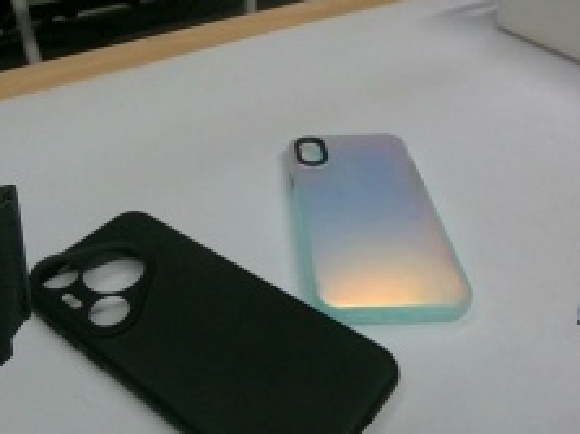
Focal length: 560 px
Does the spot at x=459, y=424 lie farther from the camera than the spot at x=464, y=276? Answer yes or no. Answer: No
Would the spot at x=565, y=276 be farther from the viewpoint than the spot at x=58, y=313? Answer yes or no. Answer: Yes
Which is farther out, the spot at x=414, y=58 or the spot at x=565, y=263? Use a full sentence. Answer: Of the spot at x=414, y=58 and the spot at x=565, y=263, the one with the larger depth is the spot at x=414, y=58.
